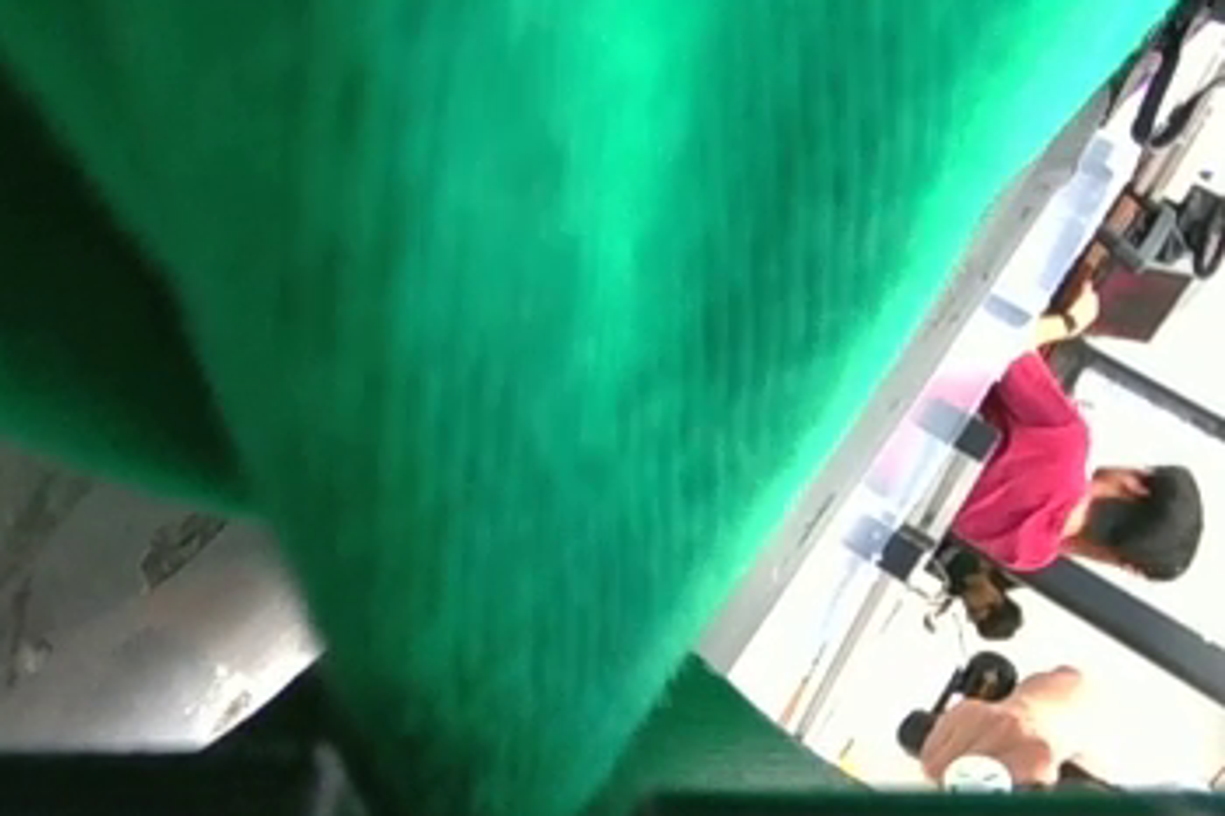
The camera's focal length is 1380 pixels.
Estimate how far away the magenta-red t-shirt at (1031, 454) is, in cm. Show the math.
Real span: about 40.5 cm
Edges: (1005, 568), (1052, 371)
Span in pixels = sqrt((1052 - 1005)^2 + (568 - 371)^2) = 203 px
Depth = focal length * real span / span in pixels = 1380 * 40.5 / 203 = 275.3 cm
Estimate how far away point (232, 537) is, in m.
0.116
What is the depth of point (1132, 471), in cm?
291.5
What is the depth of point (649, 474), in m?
0.075
